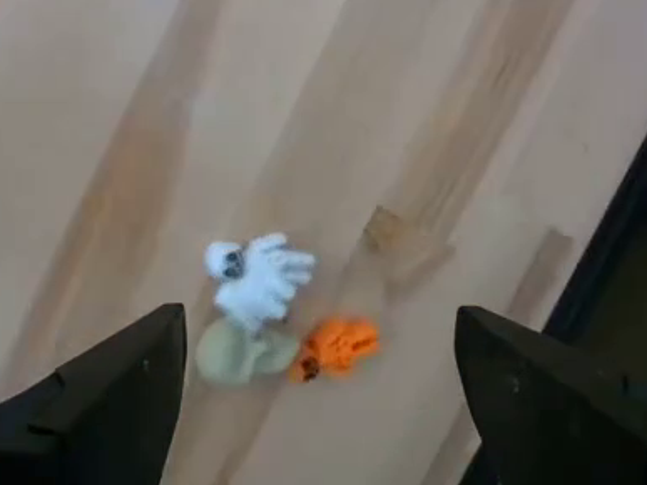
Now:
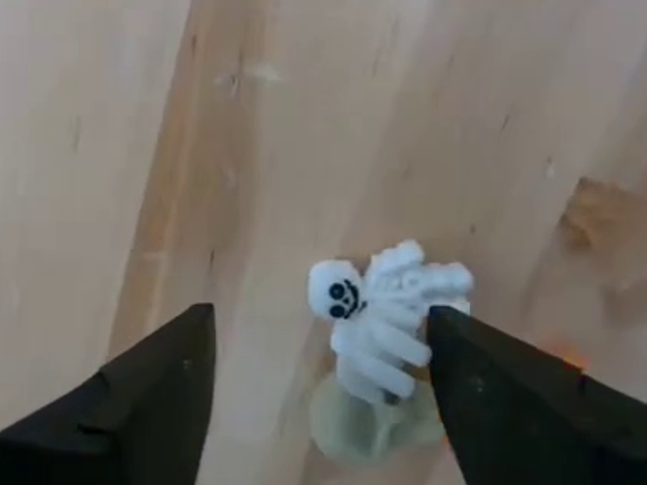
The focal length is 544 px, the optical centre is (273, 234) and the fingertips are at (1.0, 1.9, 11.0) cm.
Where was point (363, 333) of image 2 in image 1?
[243, 290]
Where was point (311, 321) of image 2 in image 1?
[202, 285]
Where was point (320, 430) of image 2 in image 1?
[205, 361]
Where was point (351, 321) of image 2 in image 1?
[236, 281]
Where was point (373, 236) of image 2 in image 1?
[251, 227]
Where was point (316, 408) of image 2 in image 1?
[203, 346]
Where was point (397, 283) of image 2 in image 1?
[267, 258]
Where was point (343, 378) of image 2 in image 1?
[227, 321]
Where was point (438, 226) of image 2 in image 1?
[292, 224]
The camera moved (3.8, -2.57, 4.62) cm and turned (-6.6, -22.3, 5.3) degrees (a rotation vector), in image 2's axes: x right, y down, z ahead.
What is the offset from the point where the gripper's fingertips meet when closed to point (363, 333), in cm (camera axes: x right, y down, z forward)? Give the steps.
Match in image 1: (243, 290)
Lens distortion: small
With the camera's turn undone = (243, 290) rotated by (6.6, 22.3, -5.3) degrees = (464, 220)
Disparity in y = 220 - 333 = -113 px
Pixels from centre = 220 - 234 = -14 px
Depth = (focal length * move down - pixels from centre * move ahead) / disparity = (544 * (-2.57) - (-14) * 4.62) / (-113) = (-1398.08 - (-64.68)) / (-113) = -1333.4 / (-113) = 11.8 cm
Right of the camera = (x - centre x) * depth / focal length = (363 - 273) * 11.8 / 544 = 2.0 cm
Down from the camera = (y - centre y) * depth / focal length = (333 - 234) * 11.8 / 544 = 2.1 cm
Offset = (right, down, depth) - fingertips = (2.0, 2.1, 11.8) - (1.0, 1.9, 11.0) = (1.0, 0.2, 0.8) cm
Would the fingertips close on that exact spot? maybe
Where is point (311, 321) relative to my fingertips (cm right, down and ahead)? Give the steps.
Match in image 1: (202, 285)
Lens distortion: small
With the camera's turn undone = (202, 285) rotated by (6.6, 22.3, -5.3) degrees = (419, 218)
Disparity in x = 419 - 311 = 108 px
Pixels from centre = 419 - 273 = 146 px
Depth = (focal length * move right - pixels from centre * move ahead) / disparity = (544 * 3.8 - 146 * 4.62) / 108 = (2067.2 - 674.52) / 108 = 1392.68 / 108 = 12.9 cm
Right of the camera = (x - centre x) * depth / focal length = (311 - 273) * 12.9 / 544 = 0.9 cm
Down from the camera = (y - centre y) * depth / focal length = (321 - 234) * 12.9 / 544 = 2.1 cm
Offset = (right, down, depth) - fingertips = (0.9, 2.1, 12.9) - (1.0, 1.9, 11.0) = (-0.1, 0.2, 1.9) cm
Would the fingertips close on that exact spot? no
